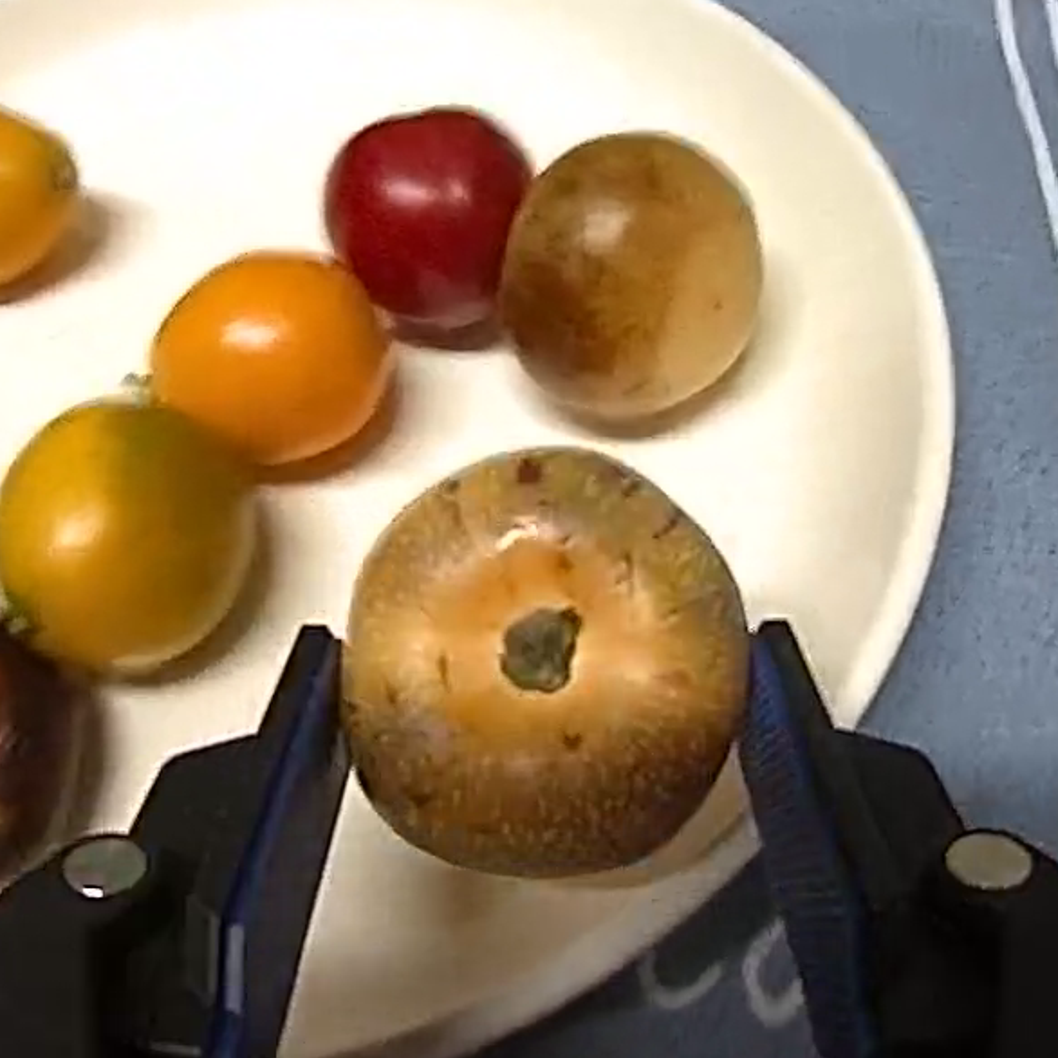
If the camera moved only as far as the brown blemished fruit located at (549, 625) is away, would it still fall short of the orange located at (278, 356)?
yes
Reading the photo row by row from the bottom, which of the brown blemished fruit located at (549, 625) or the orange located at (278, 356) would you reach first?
the brown blemished fruit
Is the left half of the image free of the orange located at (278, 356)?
no
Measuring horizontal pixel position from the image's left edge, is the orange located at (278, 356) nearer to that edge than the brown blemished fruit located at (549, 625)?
yes
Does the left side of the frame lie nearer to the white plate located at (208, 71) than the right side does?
yes
